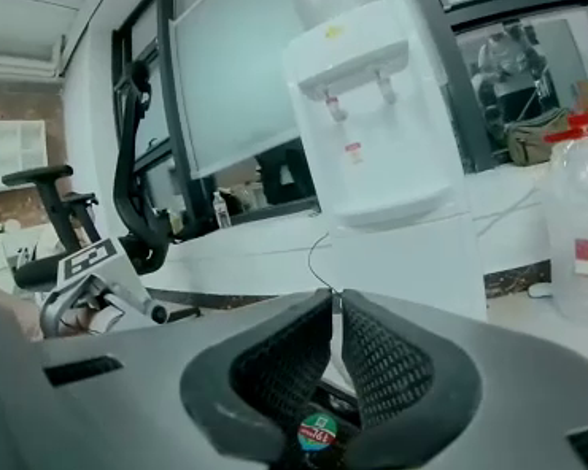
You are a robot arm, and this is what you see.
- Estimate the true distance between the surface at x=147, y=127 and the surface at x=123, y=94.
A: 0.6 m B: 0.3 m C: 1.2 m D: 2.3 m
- A: 0.6 m
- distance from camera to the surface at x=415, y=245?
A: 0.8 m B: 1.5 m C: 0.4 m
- C: 0.4 m
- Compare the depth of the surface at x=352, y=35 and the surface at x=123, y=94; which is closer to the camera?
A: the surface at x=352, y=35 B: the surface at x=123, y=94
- A: the surface at x=352, y=35
